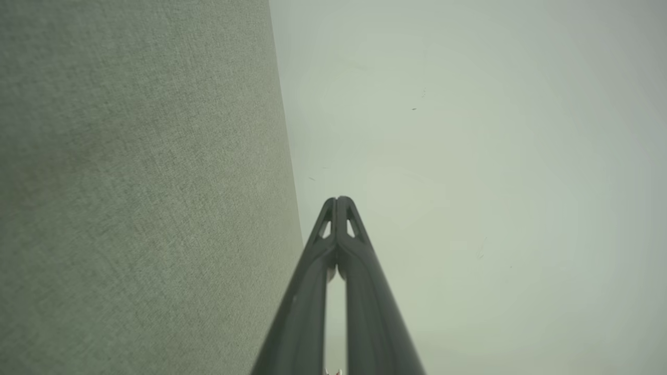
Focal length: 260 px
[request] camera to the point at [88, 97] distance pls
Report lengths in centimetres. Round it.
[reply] 13
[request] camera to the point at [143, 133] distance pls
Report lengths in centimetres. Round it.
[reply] 16
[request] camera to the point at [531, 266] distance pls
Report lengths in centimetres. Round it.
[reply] 62
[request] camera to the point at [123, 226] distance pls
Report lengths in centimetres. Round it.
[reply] 15
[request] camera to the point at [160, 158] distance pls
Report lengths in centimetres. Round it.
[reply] 18
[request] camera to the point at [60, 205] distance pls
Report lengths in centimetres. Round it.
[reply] 12
